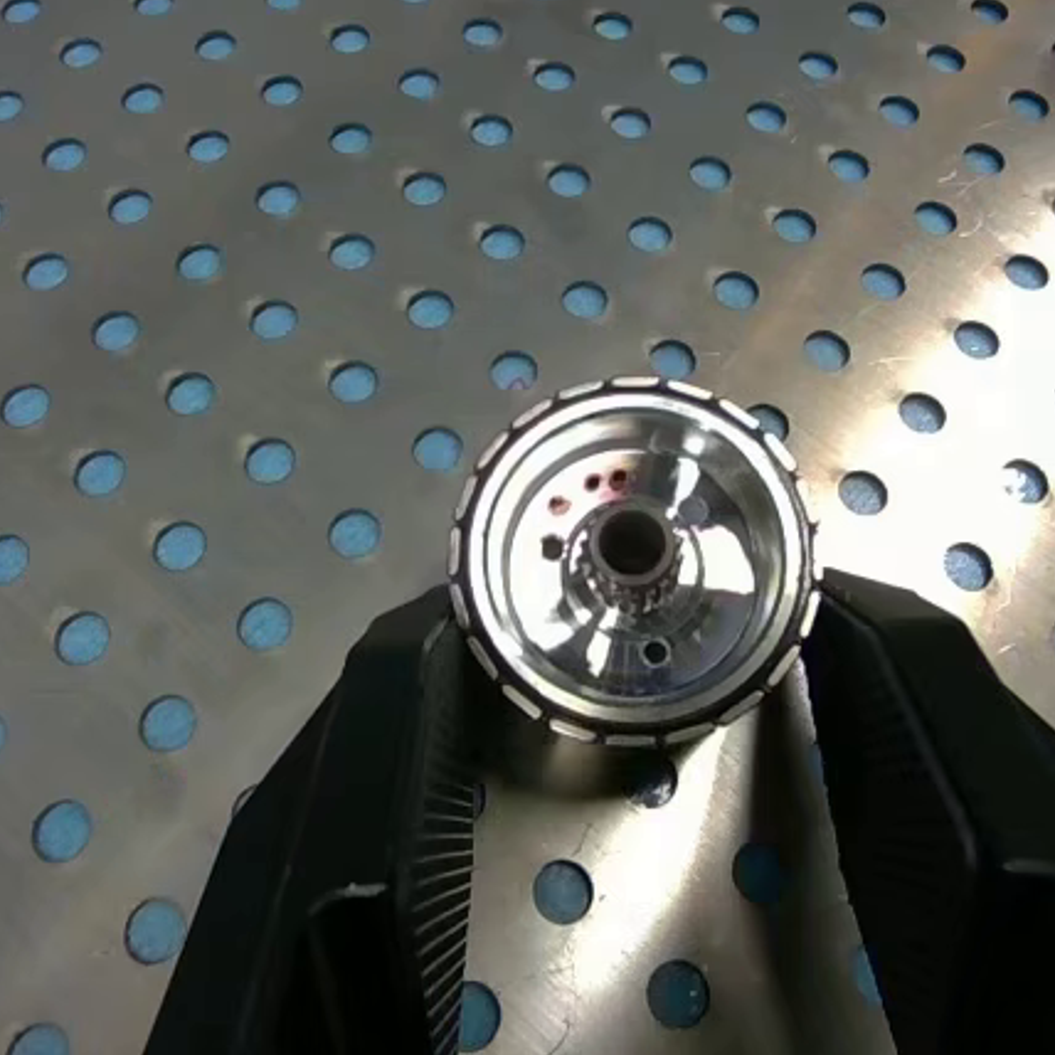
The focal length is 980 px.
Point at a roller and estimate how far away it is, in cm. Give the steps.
Pixel: (632, 558)
Endpoints: (452, 579), (811, 546)
Span in the image = √((811 - 452)² + (579 - 546)²) = 361 px
Physical span ≈ 3.7 cm
Distance from the camera = focal length × physical span / span in the image = 980 × 3.7 / 361 = 10.0 cm
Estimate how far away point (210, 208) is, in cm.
14.3
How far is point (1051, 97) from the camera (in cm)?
15.6
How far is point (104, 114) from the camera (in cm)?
15.0
